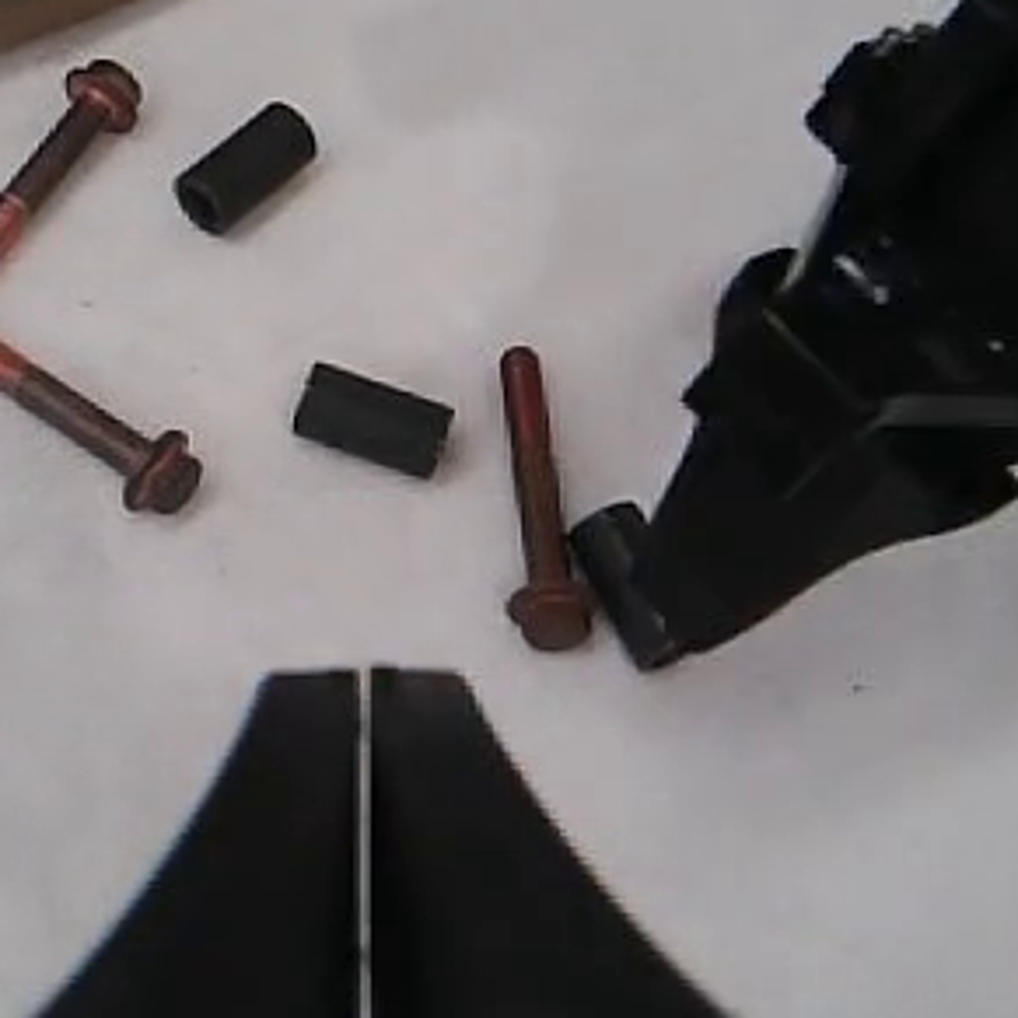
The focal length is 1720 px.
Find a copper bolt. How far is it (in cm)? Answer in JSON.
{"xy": [547, 606], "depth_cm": 37.3}
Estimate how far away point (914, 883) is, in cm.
37.0
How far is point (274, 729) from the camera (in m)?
0.10
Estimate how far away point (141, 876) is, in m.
0.35
